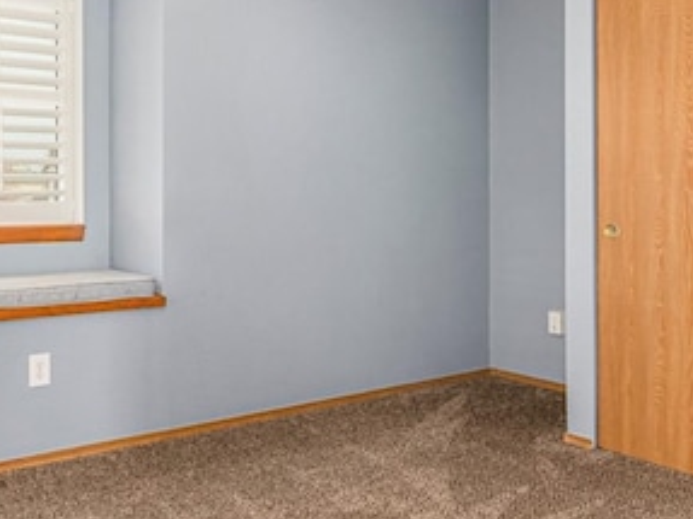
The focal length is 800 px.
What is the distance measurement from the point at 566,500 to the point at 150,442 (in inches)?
61.5

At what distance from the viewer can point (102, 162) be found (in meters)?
3.49

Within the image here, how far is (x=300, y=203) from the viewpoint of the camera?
12.1ft

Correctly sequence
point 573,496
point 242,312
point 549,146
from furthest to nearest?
point 549,146
point 242,312
point 573,496

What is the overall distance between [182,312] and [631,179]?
1.84m

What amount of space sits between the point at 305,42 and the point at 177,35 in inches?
26.6

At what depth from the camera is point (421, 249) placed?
4208 mm

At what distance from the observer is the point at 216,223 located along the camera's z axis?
11.2 feet

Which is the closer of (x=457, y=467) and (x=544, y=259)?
(x=457, y=467)

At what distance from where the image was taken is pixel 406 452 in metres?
3.22

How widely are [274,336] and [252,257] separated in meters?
0.38

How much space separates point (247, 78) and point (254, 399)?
4.65 feet

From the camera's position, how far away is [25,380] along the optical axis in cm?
290

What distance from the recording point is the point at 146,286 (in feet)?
10.6

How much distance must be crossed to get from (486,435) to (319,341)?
85cm

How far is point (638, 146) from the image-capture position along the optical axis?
3.07 metres

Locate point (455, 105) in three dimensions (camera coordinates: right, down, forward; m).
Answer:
(0.57, -0.83, 4.31)

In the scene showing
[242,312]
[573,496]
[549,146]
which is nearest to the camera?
[573,496]

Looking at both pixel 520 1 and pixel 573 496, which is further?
pixel 520 1

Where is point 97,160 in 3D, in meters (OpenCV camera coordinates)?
(-1.11, -0.44, 3.47)

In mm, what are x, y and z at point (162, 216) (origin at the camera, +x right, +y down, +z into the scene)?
(-759, -181, 3241)

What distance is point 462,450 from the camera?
3.27 m
